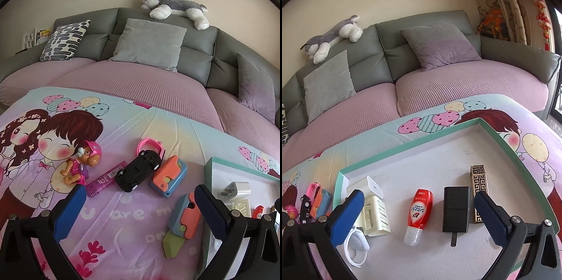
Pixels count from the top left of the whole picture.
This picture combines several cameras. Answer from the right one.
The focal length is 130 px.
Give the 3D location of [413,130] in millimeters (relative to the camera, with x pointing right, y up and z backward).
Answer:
(-19, 21, -290)

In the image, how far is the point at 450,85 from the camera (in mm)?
441

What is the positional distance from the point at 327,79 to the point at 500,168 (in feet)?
3.106

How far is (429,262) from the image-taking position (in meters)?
0.107

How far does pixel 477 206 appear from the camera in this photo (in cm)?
9.6

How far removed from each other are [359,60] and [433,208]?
0.993 m

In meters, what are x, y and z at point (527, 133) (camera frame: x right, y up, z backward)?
(0.207, 0.019, -0.200)

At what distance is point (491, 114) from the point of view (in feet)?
0.875

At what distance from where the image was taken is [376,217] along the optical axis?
13.8 centimetres

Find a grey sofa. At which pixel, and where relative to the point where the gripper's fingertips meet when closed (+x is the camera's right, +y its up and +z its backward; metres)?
(381, 49), offset (-0.284, 0.720, -0.650)

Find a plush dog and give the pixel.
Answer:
[334,38]

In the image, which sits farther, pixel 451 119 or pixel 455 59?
pixel 455 59

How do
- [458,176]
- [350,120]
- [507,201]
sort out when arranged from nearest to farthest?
[507,201] < [458,176] < [350,120]

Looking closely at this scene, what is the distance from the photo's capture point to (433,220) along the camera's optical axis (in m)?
0.147

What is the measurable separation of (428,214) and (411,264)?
0.073m

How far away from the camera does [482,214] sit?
0.086 m

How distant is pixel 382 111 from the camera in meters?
0.452

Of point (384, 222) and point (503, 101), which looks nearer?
point (384, 222)

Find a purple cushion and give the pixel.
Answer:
(437, 45)
